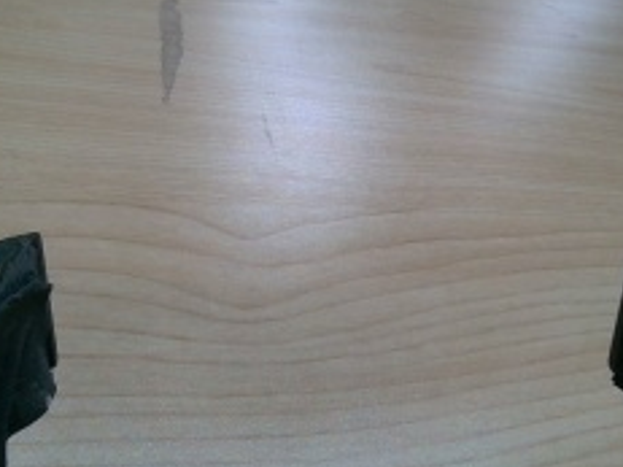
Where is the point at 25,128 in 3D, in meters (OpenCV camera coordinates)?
(-0.092, -0.034, 0.182)

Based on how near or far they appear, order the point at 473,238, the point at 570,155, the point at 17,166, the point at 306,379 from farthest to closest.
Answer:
1. the point at 570,155
2. the point at 473,238
3. the point at 17,166
4. the point at 306,379

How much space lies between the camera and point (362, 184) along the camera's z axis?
0.20 m

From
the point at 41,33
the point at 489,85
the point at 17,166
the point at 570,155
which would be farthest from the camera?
the point at 489,85

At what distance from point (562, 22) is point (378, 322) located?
27.8 centimetres

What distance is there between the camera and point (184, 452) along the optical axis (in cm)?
12.0

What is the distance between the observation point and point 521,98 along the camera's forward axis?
0.893 feet

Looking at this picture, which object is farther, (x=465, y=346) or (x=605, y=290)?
(x=605, y=290)

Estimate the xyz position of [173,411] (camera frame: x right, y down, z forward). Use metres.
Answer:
(-0.030, 0.039, 0.126)

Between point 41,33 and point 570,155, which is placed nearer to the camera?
point 41,33

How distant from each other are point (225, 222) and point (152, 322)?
0.04 meters

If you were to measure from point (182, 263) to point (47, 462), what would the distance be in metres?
0.06

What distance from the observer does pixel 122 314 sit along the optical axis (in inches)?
5.55

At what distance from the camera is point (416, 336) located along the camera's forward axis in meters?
0.16

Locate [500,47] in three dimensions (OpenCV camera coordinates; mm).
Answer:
(96, -95, 309)

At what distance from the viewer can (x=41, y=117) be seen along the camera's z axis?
18.8 centimetres

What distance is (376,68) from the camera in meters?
0.26

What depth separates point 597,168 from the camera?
0.796 ft

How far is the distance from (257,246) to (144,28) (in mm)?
130

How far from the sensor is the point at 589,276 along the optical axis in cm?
19.2

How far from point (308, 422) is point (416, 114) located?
14.8cm
